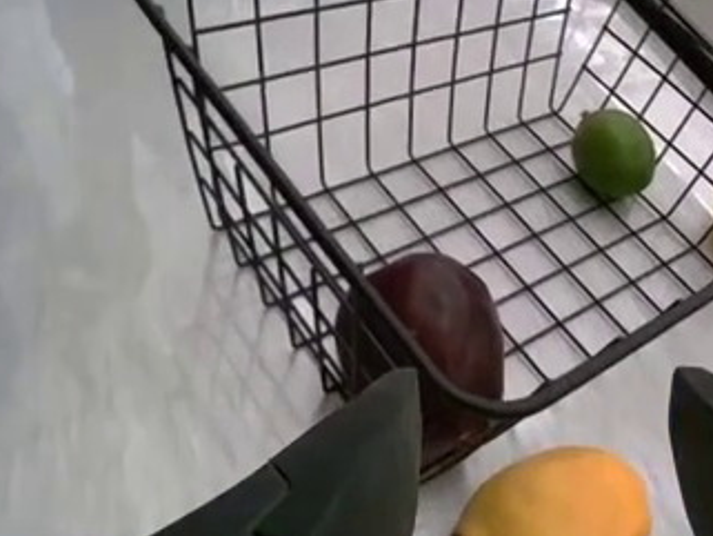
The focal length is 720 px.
If I'm looking through this camera, how far away is the spot at pixel (x=314, y=465)? Give it in inches. Number only.
=> 3.0
Work out whether the spot at pixel (x=651, y=310) or the spot at pixel (x=34, y=376) is the more distant one.
=> spot at pixel (x=651, y=310)
Can you tell how far the spot at pixel (x=385, y=274) is from the camera? Give it in inches. Number only.
=> 11.4
Would you say the spot at pixel (x=571, y=452) is behind the spot at pixel (x=329, y=185), depth-wise, from the camera's view?
=> No.
What depth would a depth sensor at the camera report for the spot at pixel (x=583, y=523)? Give it in inches. Number only.
=> 9.8
